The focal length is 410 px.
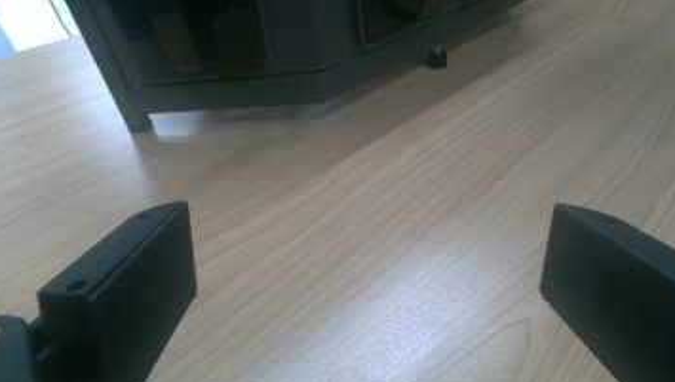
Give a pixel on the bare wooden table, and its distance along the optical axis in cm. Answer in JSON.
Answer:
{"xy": [405, 253], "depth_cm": 17.6}

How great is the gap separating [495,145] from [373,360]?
145 millimetres

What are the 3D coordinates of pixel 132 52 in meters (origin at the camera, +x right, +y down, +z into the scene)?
(-0.114, -0.077, 0.227)

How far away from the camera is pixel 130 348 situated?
0.225 feet

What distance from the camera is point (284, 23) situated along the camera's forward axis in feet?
0.708

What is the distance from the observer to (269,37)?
22.0cm

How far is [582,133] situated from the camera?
0.772ft

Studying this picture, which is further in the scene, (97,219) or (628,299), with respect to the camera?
(97,219)

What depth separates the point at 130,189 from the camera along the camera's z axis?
221mm

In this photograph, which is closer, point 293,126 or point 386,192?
point 386,192

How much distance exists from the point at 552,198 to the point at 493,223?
0.115ft

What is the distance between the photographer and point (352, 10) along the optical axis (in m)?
0.228

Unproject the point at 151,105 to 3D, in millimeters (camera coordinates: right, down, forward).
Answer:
(-114, -52, 252)

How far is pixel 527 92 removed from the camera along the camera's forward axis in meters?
0.276

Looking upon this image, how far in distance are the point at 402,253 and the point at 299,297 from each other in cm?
4.7

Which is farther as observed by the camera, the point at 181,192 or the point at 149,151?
the point at 149,151

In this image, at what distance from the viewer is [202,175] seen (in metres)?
0.227

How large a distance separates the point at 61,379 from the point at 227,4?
0.192 meters
